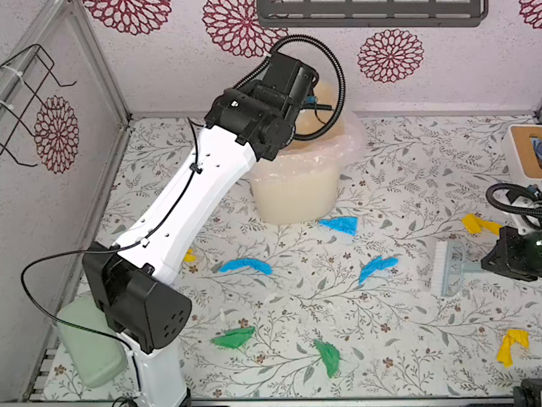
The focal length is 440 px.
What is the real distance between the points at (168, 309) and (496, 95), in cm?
107.6
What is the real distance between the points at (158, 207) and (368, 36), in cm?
77.3
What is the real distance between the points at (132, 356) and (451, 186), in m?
0.797
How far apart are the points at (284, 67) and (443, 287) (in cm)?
52.1
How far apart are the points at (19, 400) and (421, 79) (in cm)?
113.6
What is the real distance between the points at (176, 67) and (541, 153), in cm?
94.7
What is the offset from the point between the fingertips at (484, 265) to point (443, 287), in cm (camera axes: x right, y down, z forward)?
-4.9, 6.1, 7.6
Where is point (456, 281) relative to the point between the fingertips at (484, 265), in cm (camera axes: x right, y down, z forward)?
0.9, 7.7, 17.8
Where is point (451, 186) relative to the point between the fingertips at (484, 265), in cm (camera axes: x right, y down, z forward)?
4.5, -11.1, 33.2
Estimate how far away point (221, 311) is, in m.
0.890
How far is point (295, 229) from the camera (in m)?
1.011
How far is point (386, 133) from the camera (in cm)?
120.5
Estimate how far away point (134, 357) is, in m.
0.549
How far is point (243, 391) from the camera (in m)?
0.801
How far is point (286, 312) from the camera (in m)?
0.891
